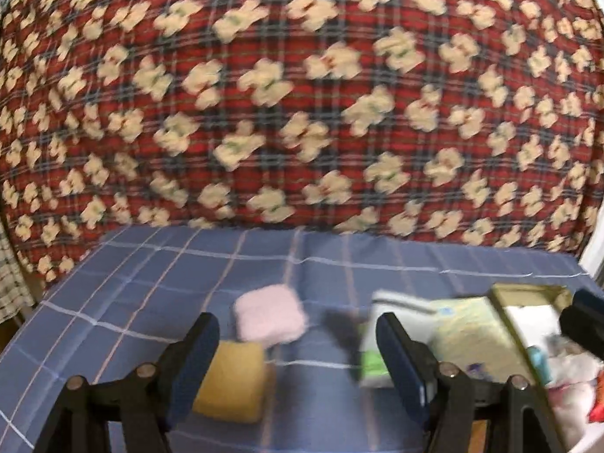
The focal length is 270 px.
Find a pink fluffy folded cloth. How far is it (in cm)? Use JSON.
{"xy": [269, 314], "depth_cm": 26.1}
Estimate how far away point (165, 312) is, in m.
0.286
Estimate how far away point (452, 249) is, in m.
0.457
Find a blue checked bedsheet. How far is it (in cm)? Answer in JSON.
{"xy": [139, 281], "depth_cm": 33.1}
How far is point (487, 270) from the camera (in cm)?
39.7
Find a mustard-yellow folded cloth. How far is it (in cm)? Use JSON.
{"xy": [235, 381], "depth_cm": 18.3}
